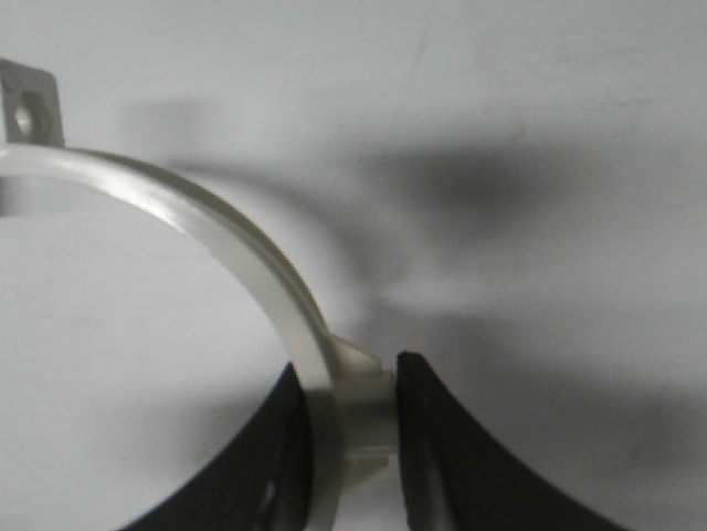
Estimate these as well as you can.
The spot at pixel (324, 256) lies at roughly 15.5 centimetres from the camera.
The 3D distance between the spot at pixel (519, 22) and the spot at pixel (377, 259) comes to 7.6 centimetres.
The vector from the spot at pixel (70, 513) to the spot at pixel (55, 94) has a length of 12.0 centimetres.
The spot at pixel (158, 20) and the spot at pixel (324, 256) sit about 8.0 centimetres from each other.
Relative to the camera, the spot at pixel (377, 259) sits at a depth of 15.5 centimetres.
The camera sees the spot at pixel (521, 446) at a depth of 15.8 centimetres.
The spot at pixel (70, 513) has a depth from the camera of 16.0 centimetres.
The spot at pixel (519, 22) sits 15.2 centimetres from the camera.
